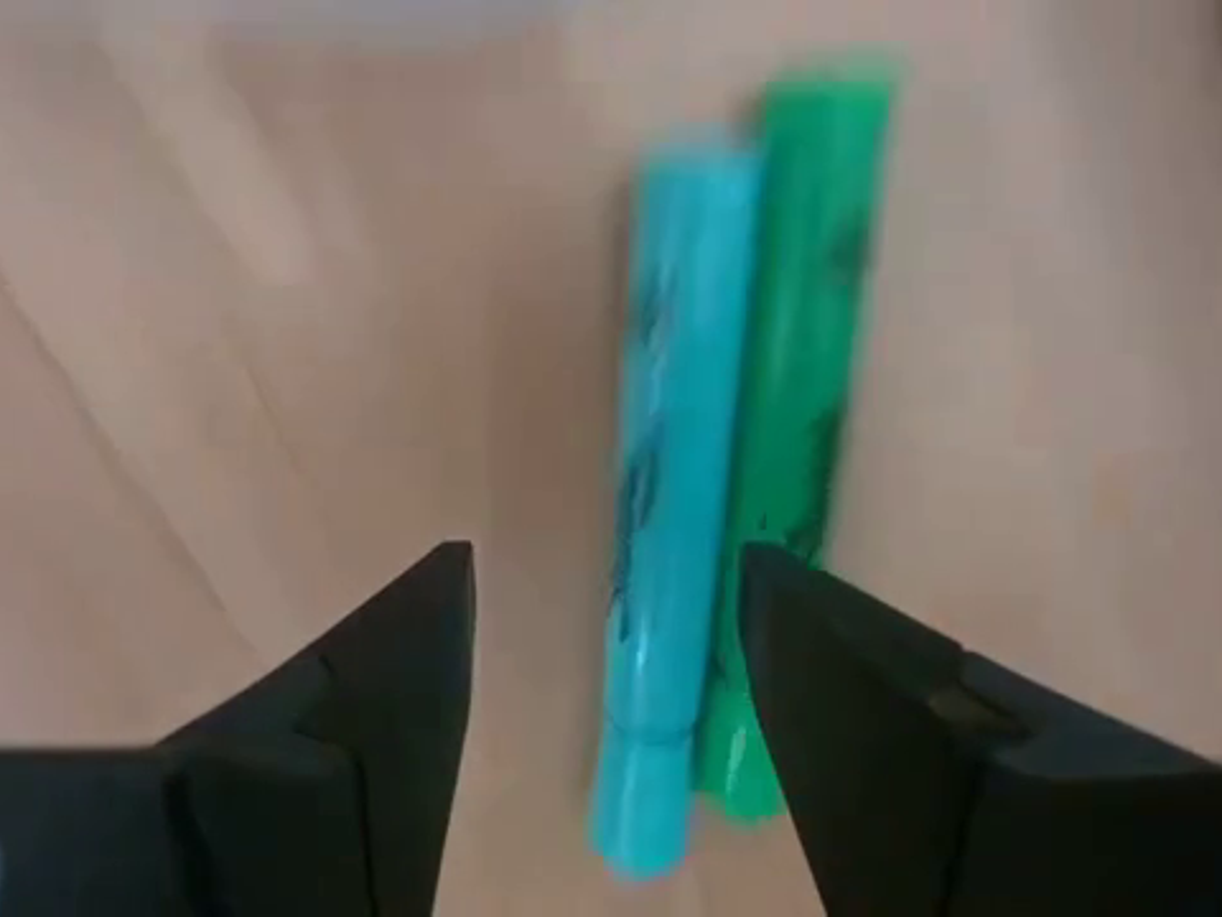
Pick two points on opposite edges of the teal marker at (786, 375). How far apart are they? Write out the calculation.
True span ≈ 11.8 cm
Edges: (722, 808), (832, 73)
Span in the image = √((832 - 722)² + (808 - 73)²) = 743 px
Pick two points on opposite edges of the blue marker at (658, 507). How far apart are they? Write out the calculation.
True span ≈ 1.6 cm
Edges: (620, 504), (722, 513)
Span in the image = √((722 - 620)² + (513 - 504)²) = 102 px
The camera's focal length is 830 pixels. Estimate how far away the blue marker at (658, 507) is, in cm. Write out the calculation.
Distance from the camera = focal length × true span / span in the image = 830 × 1.6 / 102 = 13.0 cm
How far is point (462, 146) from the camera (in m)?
0.129
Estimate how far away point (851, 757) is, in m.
0.076
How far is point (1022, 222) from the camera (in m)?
0.139
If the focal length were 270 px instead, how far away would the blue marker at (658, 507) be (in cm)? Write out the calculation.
Distance from the camera = focal length × true span / span in the image = 270 × 1.6 / 102 = 4.2 cm
